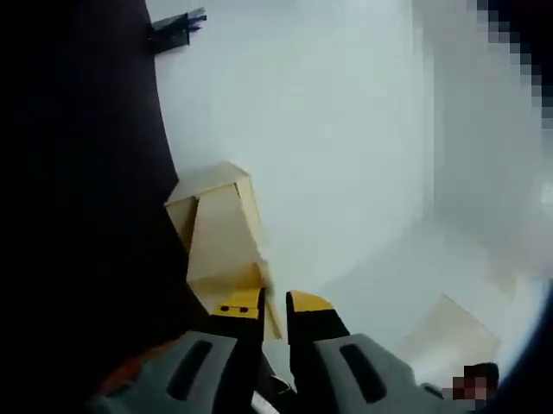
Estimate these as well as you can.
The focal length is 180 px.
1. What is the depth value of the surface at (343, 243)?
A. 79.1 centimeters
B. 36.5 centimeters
A. 79.1 centimeters
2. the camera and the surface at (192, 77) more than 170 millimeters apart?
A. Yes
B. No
A. Yes
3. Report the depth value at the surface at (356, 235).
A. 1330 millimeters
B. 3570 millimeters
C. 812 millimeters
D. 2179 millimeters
C. 812 millimeters
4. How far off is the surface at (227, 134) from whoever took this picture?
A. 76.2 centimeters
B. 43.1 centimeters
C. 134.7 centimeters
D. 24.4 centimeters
B. 43.1 centimeters
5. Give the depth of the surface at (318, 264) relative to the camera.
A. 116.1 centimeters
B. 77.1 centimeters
B. 77.1 centimeters
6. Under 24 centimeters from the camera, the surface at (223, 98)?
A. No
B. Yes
A. No
